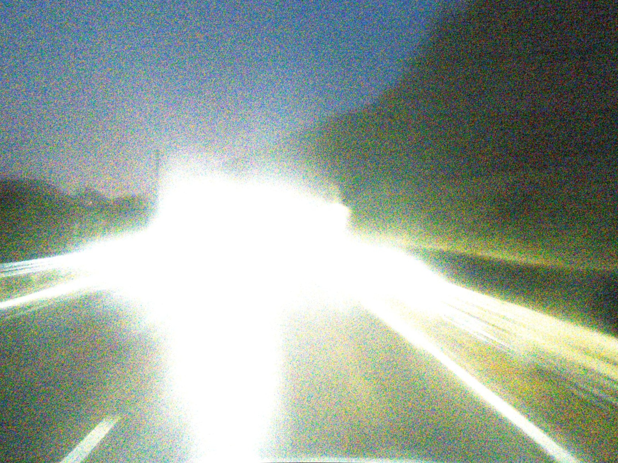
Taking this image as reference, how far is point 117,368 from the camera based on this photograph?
22.5ft

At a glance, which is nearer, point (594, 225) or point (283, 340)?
point (283, 340)

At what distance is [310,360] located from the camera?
24.1ft

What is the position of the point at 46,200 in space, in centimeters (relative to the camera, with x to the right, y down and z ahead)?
(-767, -87, 1823)

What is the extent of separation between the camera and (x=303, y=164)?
131 ft

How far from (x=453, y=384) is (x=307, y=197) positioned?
3384 centimetres

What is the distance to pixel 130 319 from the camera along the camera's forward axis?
414 inches

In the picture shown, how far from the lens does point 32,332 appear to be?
9.59 m

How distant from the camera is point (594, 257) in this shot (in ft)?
35.8

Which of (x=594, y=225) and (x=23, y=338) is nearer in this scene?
(x=23, y=338)

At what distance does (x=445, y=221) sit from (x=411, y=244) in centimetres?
174

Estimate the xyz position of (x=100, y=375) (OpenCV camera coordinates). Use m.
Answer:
(-2.21, 1.45, 6.61)

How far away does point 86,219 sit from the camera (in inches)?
894

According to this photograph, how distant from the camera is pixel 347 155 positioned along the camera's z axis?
3973 cm

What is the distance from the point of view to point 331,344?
832 centimetres

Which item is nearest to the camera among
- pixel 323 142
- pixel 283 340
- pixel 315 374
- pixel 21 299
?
pixel 315 374

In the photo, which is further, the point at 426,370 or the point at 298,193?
the point at 298,193

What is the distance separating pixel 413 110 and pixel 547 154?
1645cm

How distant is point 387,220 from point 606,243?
2856cm

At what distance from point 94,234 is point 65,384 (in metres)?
18.5

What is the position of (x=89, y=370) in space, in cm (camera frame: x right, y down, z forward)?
(-243, 147, 692)

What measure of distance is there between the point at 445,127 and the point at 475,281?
40.9 m

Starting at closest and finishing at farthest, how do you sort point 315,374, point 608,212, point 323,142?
1. point 315,374
2. point 608,212
3. point 323,142
